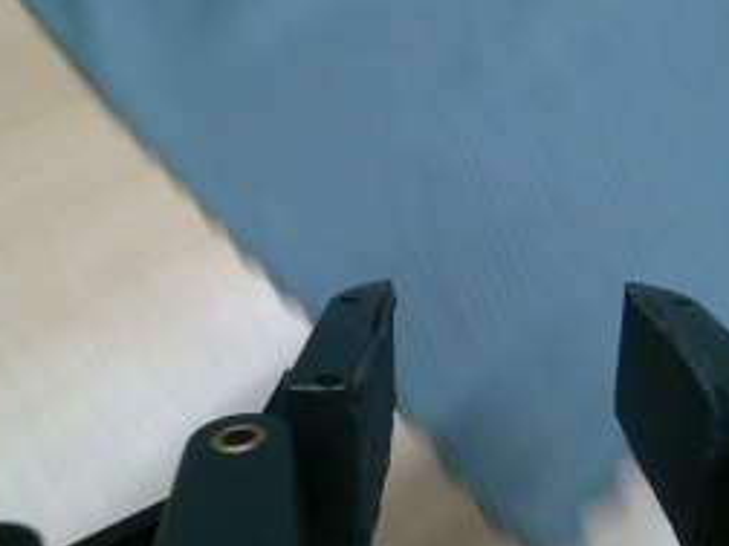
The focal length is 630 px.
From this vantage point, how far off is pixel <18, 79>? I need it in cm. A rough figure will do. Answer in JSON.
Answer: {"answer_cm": 18}
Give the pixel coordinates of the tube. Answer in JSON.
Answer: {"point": null}
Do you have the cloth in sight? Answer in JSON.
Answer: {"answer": true}
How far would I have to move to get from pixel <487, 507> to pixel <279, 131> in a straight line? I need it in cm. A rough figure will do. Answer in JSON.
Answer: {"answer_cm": 11}
